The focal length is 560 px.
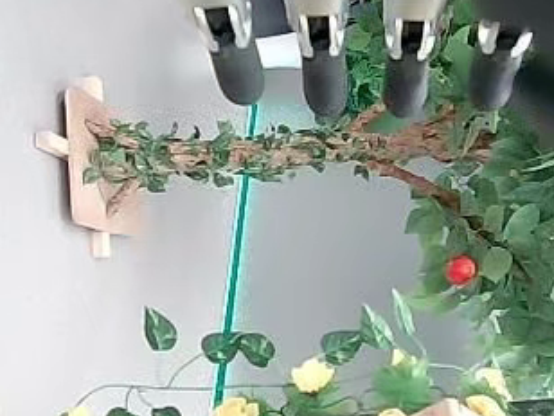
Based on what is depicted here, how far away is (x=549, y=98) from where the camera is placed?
0.060 metres

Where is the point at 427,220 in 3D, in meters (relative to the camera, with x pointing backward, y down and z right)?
(-1.275, 0.026, 0.351)

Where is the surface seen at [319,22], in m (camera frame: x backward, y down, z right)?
(-0.166, -0.051, 0.013)

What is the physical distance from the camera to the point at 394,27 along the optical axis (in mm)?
164

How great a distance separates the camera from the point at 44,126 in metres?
1.514

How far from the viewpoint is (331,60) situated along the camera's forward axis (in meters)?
0.180

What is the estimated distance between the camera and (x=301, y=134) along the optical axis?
57.86 inches

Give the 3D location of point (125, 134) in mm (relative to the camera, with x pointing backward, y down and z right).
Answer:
(-1678, -193, -398)

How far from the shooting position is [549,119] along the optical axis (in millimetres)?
62

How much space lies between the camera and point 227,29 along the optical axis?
15.7cm

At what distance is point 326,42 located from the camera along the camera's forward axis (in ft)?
0.567

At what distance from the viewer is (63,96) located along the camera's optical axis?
162.9cm

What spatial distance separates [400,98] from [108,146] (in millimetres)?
1553
